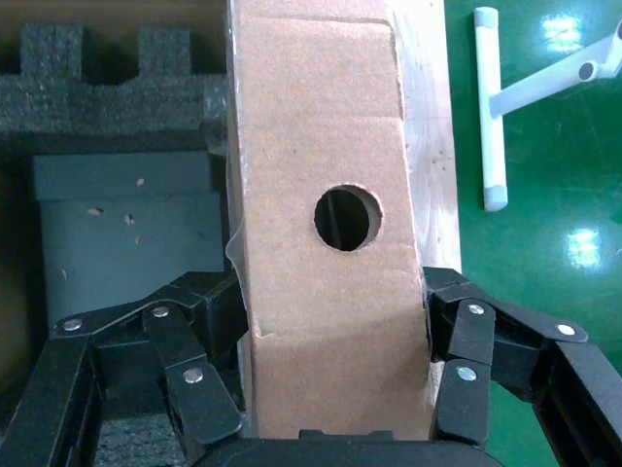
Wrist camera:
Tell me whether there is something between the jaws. Yes, there is
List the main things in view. Cardboard box, black gripper jaws, grey foam, white tubes, green floor
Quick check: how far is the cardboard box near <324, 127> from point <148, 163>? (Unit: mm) 324
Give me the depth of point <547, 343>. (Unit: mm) 102
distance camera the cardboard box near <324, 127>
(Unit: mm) 123
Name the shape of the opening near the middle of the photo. Round
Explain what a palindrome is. A palindrome is a word or phrase that reads the same forwards and backwards.
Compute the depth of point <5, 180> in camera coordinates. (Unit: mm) 391
